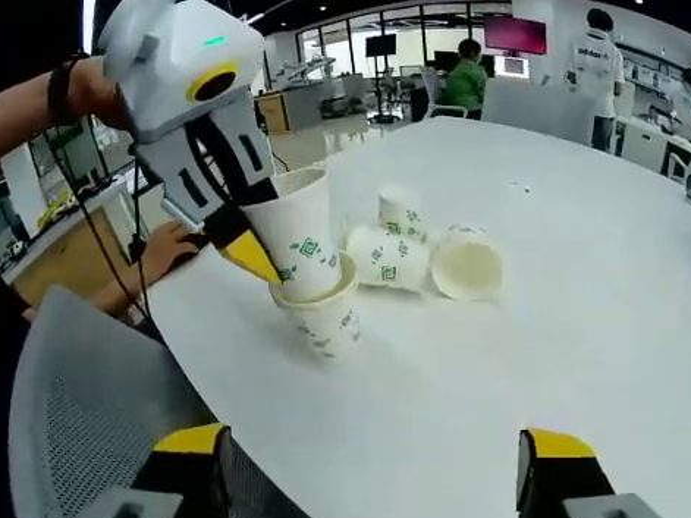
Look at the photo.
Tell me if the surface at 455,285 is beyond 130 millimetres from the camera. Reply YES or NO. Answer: YES.
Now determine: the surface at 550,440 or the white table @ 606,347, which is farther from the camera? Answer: The white table @ 606,347.
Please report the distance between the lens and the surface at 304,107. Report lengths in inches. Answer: About 174.6 inches.
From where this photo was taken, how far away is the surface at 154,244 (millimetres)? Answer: About 457 millimetres.
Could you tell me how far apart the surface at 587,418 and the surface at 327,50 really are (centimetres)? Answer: About 616.7 centimetres.
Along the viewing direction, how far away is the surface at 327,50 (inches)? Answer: About 188.7 inches.
